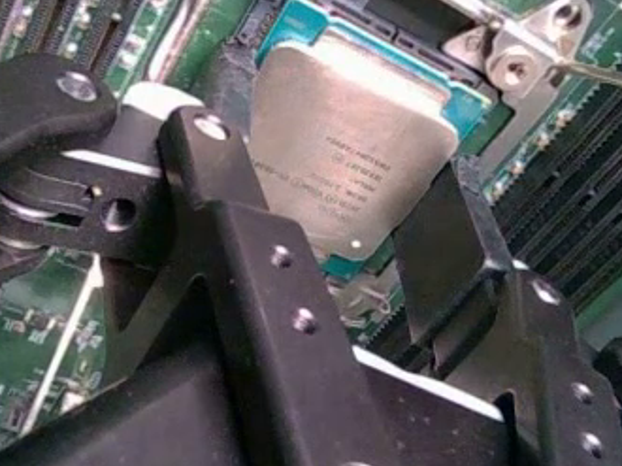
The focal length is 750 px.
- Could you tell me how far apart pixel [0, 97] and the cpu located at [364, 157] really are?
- Around 0.075 meters
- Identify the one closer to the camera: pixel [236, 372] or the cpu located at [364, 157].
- Pixel [236, 372]
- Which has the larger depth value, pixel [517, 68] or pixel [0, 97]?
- Pixel [517, 68]
